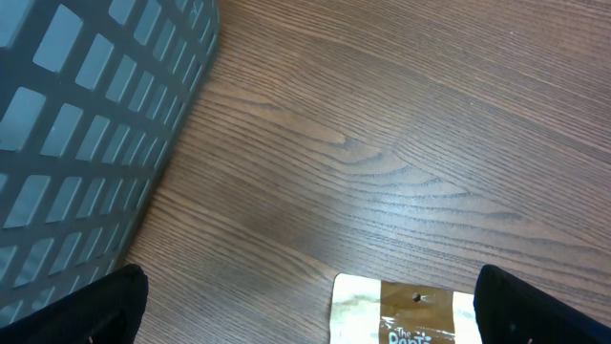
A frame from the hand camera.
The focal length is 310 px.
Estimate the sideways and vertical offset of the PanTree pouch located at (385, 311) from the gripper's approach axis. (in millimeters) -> Move the gripper 72 mm to the right and 165 mm down.
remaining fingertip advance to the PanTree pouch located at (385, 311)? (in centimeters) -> Approx. 12.6 cm.
